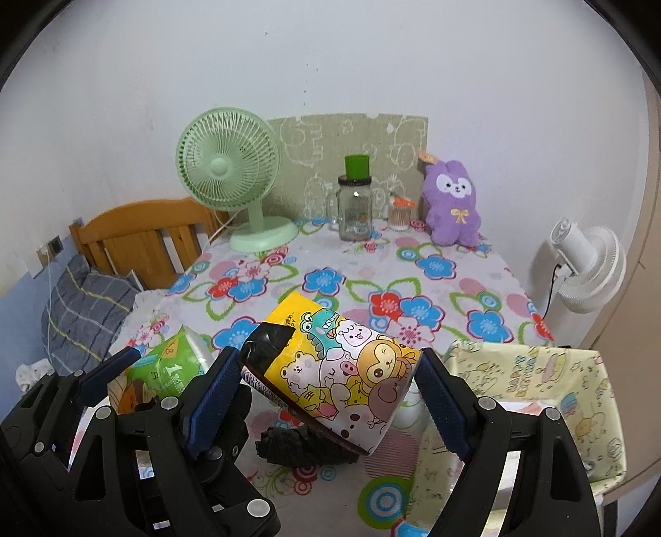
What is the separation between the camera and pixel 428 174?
0.533 m

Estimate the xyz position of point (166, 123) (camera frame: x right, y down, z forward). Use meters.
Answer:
(-0.477, -0.470, 0.528)

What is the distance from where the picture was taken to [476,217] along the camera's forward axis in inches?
19.64

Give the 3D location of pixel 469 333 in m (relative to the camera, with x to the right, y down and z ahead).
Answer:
(0.200, 0.072, 0.318)

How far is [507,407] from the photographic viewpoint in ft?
0.659

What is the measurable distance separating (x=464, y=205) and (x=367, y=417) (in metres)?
0.543

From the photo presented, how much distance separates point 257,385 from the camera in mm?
105

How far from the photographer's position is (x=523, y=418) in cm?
5.6

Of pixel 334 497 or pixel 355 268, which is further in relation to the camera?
pixel 355 268

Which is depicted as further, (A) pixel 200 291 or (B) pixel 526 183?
(B) pixel 526 183

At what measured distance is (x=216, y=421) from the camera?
0.073 meters

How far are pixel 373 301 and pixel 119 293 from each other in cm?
91.1

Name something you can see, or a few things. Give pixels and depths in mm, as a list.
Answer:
- fabric bin [537, 372]: 177 mm
- yellow tissue pack [343, 372]: 96 mm

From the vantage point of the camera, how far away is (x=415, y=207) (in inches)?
24.71

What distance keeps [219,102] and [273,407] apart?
700 mm

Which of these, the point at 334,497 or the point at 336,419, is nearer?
the point at 336,419

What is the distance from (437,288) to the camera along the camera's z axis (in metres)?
0.405

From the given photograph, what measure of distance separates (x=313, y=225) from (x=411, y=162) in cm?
30.1
